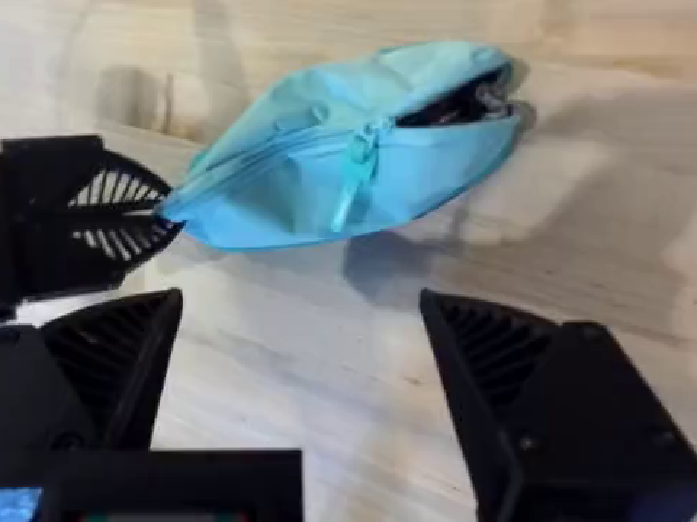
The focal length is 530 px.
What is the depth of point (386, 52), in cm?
28.5
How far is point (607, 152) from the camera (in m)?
0.29
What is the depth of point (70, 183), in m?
0.29
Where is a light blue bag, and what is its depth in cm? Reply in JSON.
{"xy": [376, 132], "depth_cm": 25.7}
